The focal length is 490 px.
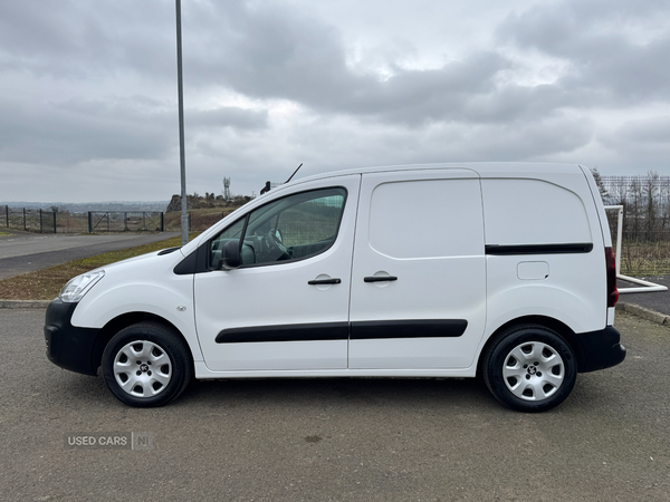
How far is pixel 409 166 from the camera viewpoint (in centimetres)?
384

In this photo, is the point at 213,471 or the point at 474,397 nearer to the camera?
the point at 213,471

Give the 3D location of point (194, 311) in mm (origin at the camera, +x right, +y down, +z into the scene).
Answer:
(-1100, 478, 3811)

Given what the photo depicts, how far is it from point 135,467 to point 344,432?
54.4 inches

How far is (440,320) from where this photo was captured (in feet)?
12.3

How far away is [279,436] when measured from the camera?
340cm

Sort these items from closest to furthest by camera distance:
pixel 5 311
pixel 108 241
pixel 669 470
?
1. pixel 669 470
2. pixel 5 311
3. pixel 108 241

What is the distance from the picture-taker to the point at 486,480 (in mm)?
2846

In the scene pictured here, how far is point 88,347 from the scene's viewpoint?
390 centimetres

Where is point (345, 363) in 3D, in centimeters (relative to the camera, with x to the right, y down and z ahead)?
(8, 88, 379)

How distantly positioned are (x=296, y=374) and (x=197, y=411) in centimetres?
84

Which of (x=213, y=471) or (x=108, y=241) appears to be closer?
(x=213, y=471)

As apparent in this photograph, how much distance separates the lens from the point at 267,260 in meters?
3.86

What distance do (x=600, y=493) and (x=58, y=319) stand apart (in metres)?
4.00

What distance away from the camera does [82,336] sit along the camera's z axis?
389 centimetres

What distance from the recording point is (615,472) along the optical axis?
2.92 metres

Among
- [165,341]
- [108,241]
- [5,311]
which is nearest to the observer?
[165,341]

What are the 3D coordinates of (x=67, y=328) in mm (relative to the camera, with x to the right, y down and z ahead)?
(-2152, 624, 3904)

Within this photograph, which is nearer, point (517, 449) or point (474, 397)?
point (517, 449)

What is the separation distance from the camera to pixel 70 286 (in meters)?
4.05

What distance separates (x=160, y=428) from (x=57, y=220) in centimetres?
3957

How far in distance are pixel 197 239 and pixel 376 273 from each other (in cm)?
149

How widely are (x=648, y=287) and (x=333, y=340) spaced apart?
7524mm
